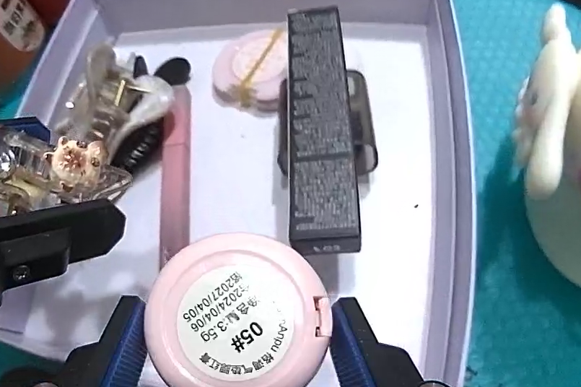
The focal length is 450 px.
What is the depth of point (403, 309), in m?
0.19
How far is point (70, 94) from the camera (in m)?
0.26
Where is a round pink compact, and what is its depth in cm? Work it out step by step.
Location: (238, 316)
Opposite edges: (151, 290), (323, 356)
Apparent size = √((323 - 151)² + (356 - 290)²) = 184 px
True size ≈ 4.7 cm
Distance = focal length · true size / apparent size = 450 · 4.7 / 184 = 11.5 cm
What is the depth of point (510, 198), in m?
0.19
